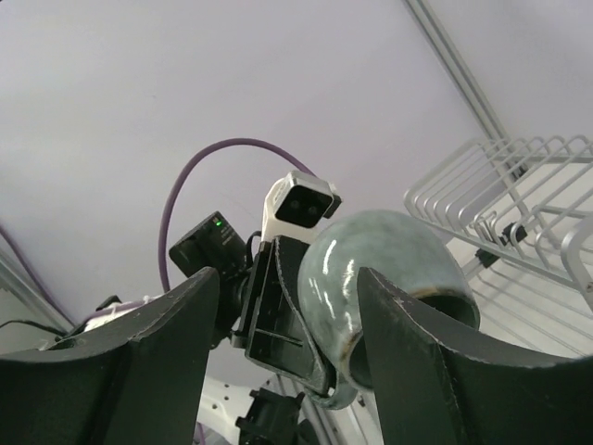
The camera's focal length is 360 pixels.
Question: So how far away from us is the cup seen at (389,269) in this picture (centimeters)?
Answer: Maybe 17.4 centimeters.

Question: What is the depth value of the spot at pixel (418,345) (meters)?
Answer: Roughly 0.081 meters.

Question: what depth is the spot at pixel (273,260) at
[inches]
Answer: Roughly 11.3 inches from the viewpoint.

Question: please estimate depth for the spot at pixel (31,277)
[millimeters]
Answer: The camera is 727 millimeters from the spot at pixel (31,277).

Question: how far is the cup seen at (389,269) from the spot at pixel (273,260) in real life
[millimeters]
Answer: 129 millimeters

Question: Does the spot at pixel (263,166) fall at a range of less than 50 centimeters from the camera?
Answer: no

